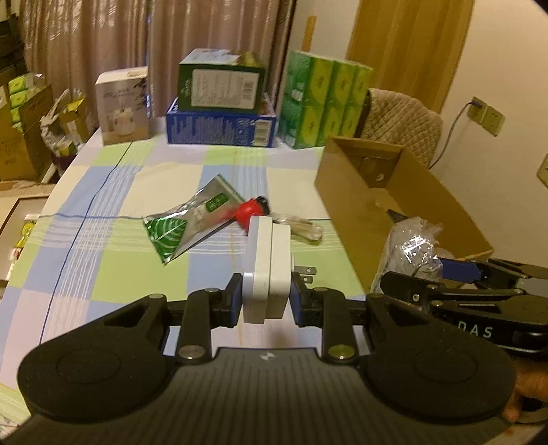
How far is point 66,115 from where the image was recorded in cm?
80.6

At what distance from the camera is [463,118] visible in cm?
72.2

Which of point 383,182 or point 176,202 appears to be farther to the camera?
point 383,182

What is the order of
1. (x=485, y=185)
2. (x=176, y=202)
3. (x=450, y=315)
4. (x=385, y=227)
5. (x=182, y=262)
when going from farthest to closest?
(x=485, y=185) → (x=176, y=202) → (x=182, y=262) → (x=385, y=227) → (x=450, y=315)

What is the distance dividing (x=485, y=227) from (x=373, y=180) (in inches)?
21.25

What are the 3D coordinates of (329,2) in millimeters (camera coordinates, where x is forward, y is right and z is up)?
(703, 240, 833)

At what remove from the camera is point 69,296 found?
0.928 feet

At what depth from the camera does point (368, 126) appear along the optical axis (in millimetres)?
786

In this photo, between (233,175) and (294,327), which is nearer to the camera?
(294,327)

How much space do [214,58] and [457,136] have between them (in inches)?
36.15

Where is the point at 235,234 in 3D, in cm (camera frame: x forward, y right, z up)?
(43.6, -5.5, -2.7)

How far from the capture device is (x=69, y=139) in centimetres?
85.7

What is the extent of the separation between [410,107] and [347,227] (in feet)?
2.186

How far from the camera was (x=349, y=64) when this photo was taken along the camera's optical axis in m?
0.569

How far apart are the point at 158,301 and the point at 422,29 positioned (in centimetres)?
103.9

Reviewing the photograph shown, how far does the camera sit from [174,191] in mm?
485

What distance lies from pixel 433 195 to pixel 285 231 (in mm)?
451

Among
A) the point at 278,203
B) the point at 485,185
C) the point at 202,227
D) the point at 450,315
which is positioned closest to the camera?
the point at 450,315

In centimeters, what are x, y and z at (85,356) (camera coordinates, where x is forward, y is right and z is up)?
(4.7, -4.8, -3.6)

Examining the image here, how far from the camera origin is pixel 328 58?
21.32 inches

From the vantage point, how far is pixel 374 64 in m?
0.689

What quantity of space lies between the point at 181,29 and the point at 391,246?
1.566 meters

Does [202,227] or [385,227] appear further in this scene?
[202,227]
